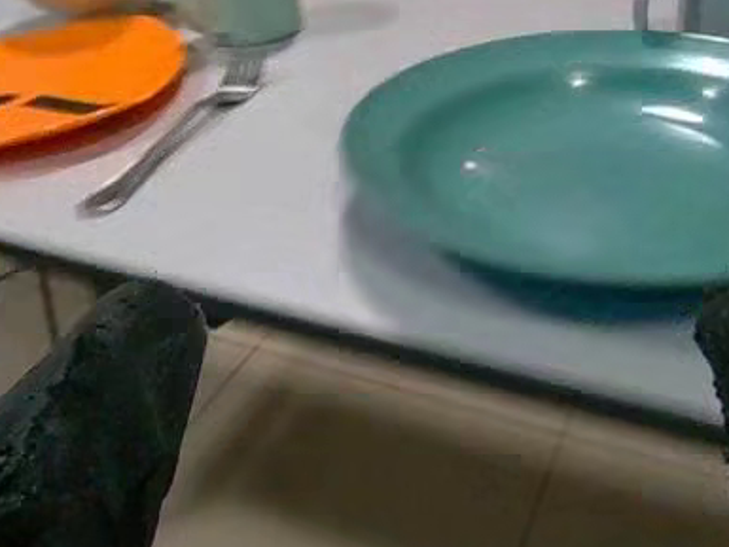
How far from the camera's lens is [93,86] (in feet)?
1.57

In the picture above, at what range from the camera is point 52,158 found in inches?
16.19

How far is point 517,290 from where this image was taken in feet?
0.89

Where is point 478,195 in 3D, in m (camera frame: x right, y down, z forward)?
(0.048, -0.032, 0.318)

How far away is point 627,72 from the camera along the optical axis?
1.188 feet

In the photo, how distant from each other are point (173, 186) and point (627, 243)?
21.2 centimetres

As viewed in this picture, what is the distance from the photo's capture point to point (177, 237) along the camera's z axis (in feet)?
1.09

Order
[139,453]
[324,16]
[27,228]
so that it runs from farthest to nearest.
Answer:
[324,16] → [27,228] → [139,453]

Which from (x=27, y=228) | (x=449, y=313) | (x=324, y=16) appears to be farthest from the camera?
(x=324, y=16)

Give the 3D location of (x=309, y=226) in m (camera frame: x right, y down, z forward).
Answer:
(-0.023, -0.020, 0.325)

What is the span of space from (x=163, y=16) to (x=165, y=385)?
0.56m

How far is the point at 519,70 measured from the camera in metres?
0.37

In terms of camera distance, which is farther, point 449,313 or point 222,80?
point 222,80

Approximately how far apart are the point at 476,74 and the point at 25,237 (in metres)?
0.22

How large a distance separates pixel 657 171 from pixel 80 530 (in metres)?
0.29

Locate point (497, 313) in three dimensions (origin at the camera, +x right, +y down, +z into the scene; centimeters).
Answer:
(4.6, 1.4, 26.3)

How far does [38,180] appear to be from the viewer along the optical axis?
0.39 metres

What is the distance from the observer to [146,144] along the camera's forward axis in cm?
41.2

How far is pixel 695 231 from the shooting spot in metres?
0.28

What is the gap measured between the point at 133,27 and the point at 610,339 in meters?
0.43

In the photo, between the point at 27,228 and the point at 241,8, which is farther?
the point at 241,8

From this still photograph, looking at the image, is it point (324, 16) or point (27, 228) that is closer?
point (27, 228)

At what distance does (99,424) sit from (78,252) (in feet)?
0.91
